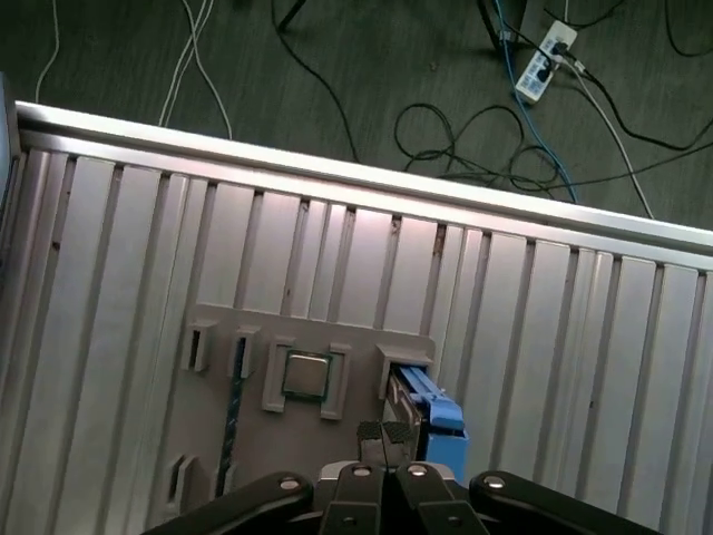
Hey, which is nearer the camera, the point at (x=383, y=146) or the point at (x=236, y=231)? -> point at (x=236, y=231)
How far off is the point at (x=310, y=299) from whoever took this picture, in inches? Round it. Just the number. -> 15
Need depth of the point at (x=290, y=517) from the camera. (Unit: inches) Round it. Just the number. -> 4
